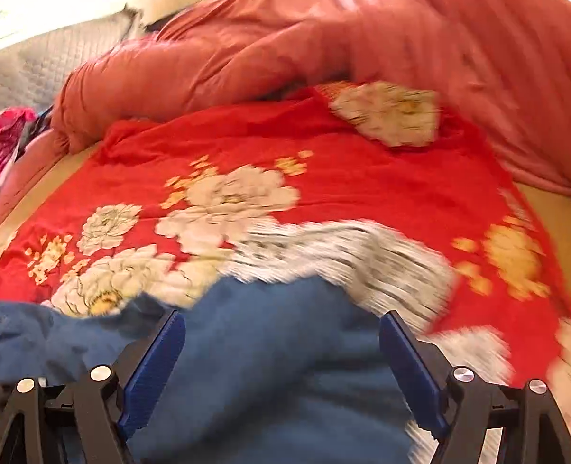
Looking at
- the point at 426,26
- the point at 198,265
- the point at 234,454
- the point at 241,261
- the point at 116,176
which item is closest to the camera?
the point at 234,454

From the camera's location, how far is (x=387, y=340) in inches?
4.11

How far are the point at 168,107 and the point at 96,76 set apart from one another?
293 millimetres

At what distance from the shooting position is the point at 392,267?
20.8 cm

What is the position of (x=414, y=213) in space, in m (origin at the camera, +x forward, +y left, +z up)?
(0.282, -0.134, 0.020)

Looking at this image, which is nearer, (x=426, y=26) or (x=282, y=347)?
(x=282, y=347)

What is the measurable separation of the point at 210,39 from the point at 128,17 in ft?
5.54

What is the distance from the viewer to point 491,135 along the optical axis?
329mm

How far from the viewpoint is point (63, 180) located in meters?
0.59

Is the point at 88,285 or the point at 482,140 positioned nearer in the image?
the point at 88,285

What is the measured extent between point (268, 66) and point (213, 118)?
139 millimetres

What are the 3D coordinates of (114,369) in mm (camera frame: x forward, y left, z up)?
(70, 52, -41)

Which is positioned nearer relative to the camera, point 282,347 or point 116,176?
point 282,347

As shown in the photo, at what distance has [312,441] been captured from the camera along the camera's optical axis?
13.3cm

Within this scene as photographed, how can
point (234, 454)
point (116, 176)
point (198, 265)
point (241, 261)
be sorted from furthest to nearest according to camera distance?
point (116, 176)
point (198, 265)
point (241, 261)
point (234, 454)

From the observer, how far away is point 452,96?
0.36 meters

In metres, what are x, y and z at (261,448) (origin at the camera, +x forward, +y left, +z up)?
(0.133, 0.013, -0.124)

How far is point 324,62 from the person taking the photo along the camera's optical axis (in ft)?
1.42

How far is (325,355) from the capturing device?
0.17 metres

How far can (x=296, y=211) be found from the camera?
0.32 m

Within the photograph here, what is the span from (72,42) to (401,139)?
1.72 meters

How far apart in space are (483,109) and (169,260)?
0.47 metres

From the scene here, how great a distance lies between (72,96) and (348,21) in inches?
29.81
